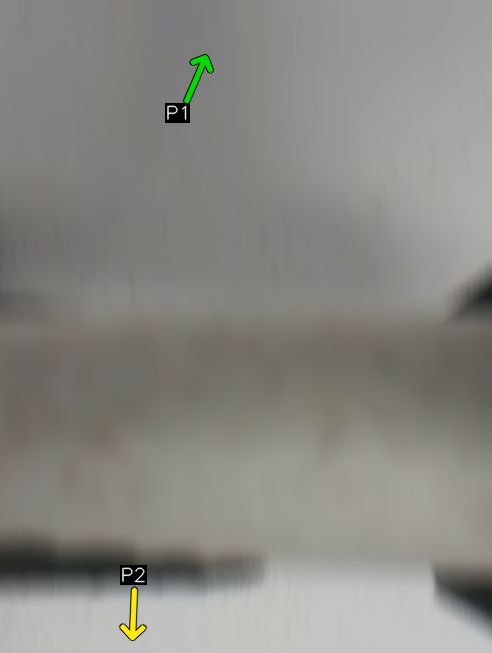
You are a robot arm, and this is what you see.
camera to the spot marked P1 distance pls In this image, the depth of the spot marked P1 is roughly 22.7 cm.
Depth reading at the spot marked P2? From where the picture was taken, the spot marked P2 is about 21.0 cm away.
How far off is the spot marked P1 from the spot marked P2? The vector from the spot marked P2 to the spot marked P1 has a length of 11.1 cm.
